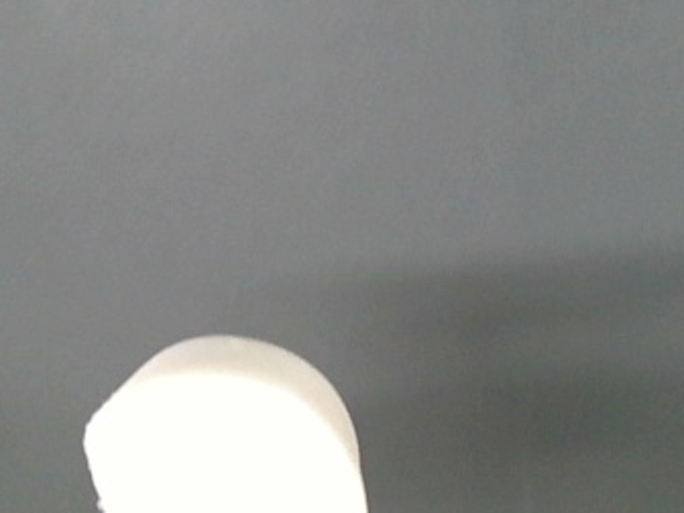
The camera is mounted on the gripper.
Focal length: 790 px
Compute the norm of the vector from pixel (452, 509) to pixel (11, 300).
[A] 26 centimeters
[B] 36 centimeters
[A] 26 centimeters
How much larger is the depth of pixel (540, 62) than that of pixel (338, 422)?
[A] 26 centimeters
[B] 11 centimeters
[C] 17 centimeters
[A] 26 centimeters
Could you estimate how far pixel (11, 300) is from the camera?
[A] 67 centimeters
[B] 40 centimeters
[B] 40 centimeters
